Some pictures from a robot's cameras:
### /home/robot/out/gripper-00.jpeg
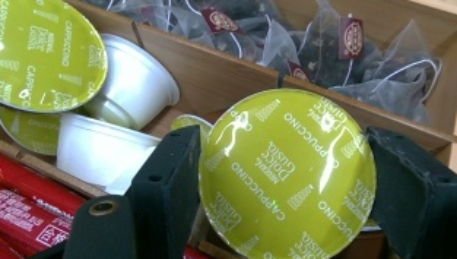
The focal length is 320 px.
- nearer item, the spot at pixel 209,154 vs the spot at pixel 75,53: The spot at pixel 209,154
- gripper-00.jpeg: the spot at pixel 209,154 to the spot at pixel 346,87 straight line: 10 cm
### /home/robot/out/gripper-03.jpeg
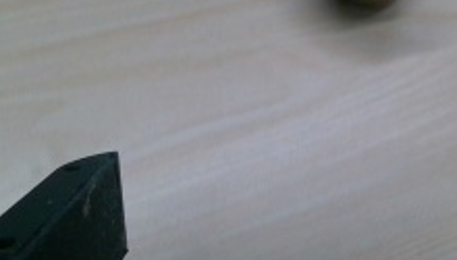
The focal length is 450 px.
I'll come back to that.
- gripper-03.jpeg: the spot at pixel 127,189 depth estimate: 16 cm
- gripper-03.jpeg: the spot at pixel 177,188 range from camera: 16 cm
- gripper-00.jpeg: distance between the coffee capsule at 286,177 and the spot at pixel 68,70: 10 cm
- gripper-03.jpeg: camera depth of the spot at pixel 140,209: 16 cm
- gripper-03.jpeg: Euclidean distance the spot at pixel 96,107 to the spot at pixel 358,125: 10 cm
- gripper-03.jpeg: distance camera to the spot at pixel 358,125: 17 cm
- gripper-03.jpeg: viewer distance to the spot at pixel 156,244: 15 cm
